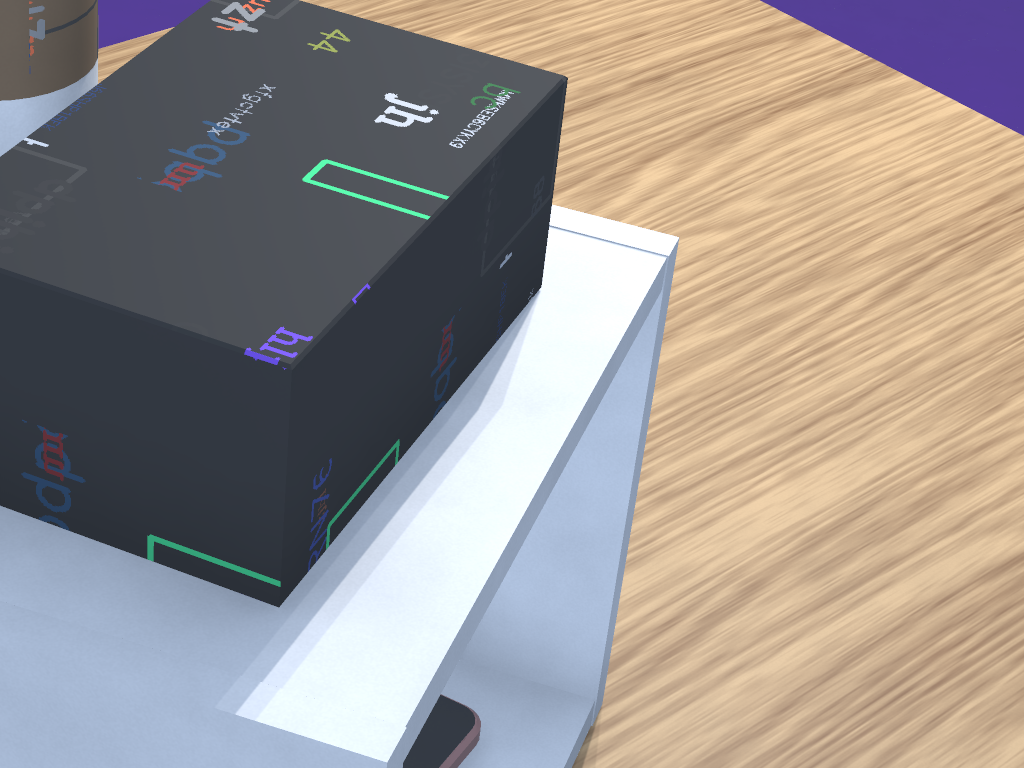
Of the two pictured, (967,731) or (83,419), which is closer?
(83,419)

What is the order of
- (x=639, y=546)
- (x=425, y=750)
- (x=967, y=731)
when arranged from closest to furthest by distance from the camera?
(x=425, y=750) → (x=967, y=731) → (x=639, y=546)

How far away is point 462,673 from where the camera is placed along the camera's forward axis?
2.526 feet

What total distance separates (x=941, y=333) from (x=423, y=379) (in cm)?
47.6

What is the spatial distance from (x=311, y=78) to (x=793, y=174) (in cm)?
54.4

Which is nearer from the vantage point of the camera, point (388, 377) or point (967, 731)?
point (388, 377)

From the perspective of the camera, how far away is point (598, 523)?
0.73m

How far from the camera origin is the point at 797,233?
1055 millimetres

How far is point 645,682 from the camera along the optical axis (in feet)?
2.60

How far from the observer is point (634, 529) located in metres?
0.86

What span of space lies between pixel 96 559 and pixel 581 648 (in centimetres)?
25.9

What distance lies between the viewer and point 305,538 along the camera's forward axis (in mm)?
524

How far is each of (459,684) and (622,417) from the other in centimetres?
12.2

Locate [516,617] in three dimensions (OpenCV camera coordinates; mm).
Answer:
(1, 77, 758)

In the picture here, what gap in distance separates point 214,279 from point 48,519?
0.08 metres

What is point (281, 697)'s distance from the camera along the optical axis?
49.8 centimetres

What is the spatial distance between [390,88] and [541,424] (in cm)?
9.5

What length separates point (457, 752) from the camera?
728 millimetres

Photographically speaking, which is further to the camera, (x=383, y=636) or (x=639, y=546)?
(x=639, y=546)

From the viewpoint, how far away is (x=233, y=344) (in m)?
0.49

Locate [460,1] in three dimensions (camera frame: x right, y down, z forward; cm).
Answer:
(-2.7, -20.4, 122.0)

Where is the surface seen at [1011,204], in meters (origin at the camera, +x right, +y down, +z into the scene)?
(0.240, -0.086, 1.098)

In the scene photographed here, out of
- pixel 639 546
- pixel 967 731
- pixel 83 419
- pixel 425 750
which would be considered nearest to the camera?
pixel 83 419
